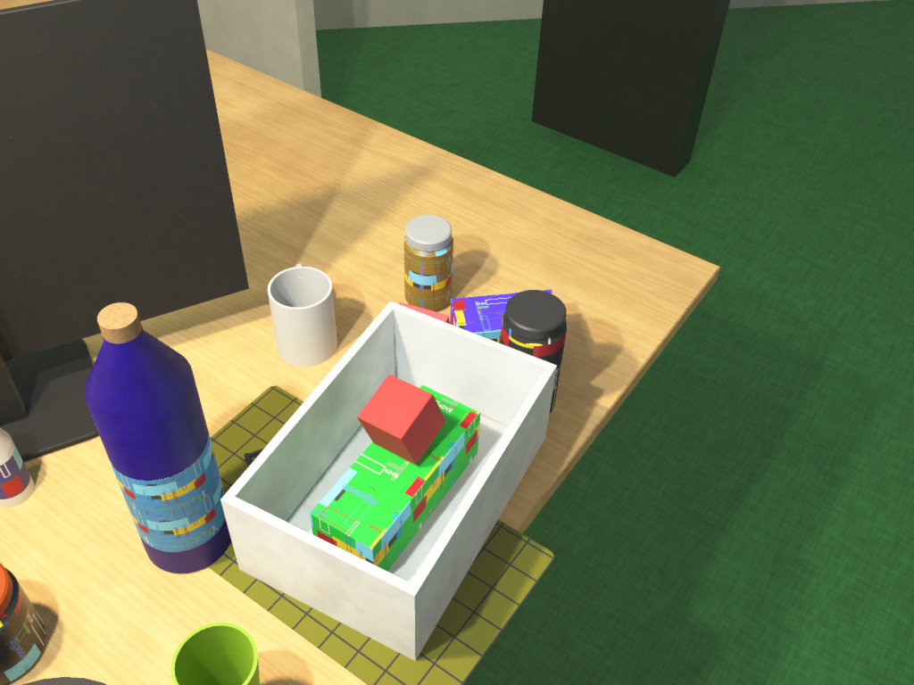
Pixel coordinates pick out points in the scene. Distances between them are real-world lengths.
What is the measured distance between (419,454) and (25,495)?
420mm

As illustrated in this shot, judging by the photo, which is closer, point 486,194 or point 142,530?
point 142,530

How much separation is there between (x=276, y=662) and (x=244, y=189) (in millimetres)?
740

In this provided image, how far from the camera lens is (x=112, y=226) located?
948 mm

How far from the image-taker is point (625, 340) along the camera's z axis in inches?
45.37

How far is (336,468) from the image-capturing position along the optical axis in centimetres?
99.5

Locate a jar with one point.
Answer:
(428,262)

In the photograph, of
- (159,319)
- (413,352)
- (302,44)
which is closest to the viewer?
(413,352)

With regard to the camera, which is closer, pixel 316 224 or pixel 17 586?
pixel 17 586

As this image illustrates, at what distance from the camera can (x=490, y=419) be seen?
1049 mm

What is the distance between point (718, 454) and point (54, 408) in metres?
1.398

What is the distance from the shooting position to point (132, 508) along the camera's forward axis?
2.757ft

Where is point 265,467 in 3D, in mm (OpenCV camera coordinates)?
(-180, 118, 862)

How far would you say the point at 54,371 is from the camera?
1075 mm

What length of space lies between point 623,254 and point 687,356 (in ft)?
3.210

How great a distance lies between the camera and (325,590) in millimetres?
841

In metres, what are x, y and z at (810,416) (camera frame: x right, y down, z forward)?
(0.793, 0.167, 2.060)

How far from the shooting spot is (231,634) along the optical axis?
0.759m

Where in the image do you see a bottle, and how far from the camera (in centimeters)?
(157,443), 76.3 centimeters
